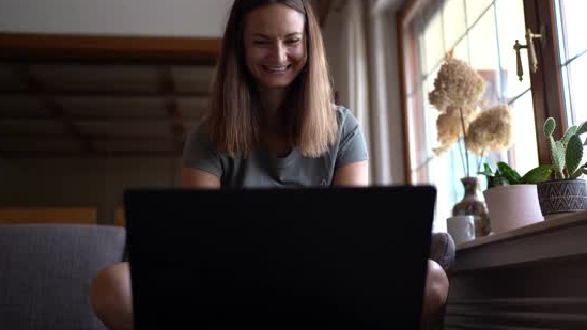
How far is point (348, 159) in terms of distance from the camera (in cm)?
138

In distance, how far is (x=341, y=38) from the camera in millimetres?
3672

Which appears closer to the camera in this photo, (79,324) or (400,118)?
(79,324)

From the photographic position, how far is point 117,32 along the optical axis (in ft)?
12.6

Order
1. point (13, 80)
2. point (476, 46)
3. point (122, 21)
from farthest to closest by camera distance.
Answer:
point (13, 80)
point (122, 21)
point (476, 46)

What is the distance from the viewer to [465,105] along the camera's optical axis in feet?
6.55

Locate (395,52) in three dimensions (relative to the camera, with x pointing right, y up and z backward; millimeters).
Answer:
(520, 574, -3304)

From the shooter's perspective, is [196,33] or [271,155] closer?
[271,155]

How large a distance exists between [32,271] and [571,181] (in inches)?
57.9

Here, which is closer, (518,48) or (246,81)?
(246,81)

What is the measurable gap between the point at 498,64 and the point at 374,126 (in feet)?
3.60

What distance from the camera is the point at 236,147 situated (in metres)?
1.32

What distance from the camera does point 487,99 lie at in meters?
2.20

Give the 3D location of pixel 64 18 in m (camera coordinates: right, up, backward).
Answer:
(-1.34, 0.86, -3.81)

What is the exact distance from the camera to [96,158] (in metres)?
8.85

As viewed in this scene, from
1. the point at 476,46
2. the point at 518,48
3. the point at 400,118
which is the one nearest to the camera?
the point at 518,48

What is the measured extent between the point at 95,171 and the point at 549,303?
8.54 metres

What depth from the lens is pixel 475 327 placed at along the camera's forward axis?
4.56 ft

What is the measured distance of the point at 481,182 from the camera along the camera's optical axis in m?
2.31

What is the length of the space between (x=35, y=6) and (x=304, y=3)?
9.63 ft

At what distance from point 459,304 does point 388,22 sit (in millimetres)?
2105

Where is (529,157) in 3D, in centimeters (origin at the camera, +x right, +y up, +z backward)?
(72, 2, -196)

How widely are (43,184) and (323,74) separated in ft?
26.5
